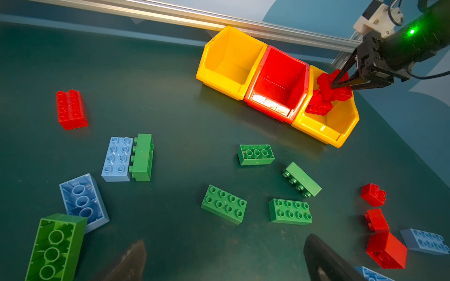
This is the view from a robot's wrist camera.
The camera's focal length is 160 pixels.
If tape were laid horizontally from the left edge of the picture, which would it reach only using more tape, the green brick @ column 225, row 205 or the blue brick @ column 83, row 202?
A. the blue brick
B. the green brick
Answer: B. the green brick
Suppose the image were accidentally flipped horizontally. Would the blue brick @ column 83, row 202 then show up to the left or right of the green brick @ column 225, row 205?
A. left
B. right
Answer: B. right
